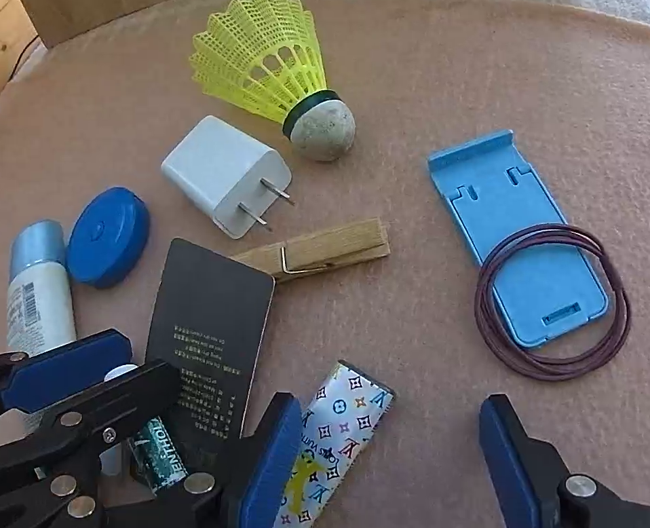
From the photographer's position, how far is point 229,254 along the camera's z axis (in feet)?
0.55

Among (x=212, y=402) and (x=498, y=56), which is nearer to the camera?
(x=212, y=402)

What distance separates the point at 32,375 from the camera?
118 mm

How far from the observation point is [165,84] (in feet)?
0.78

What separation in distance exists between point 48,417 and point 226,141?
0.12 meters

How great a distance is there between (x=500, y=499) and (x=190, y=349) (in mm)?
113

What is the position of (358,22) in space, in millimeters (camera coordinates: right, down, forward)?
(14, -136, 207)

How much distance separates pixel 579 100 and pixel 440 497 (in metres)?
0.17

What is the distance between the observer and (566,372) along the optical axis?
0.11 m

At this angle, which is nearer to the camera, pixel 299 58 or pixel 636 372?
pixel 636 372

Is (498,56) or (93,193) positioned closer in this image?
(498,56)

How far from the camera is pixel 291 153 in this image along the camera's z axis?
17.8 cm

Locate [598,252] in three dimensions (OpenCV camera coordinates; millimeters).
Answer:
(88, -5, 116)

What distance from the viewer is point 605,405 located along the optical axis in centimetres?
10.3

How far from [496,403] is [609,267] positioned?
61 mm

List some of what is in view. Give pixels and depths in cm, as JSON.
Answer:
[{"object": "charger", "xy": [224, 171], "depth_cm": 15.4}, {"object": "peg", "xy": [319, 249], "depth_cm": 14.0}, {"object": "shuttlecock", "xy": [264, 55], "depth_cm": 15.3}]

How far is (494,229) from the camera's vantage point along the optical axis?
0.13 meters

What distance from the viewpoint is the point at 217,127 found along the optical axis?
16.7cm
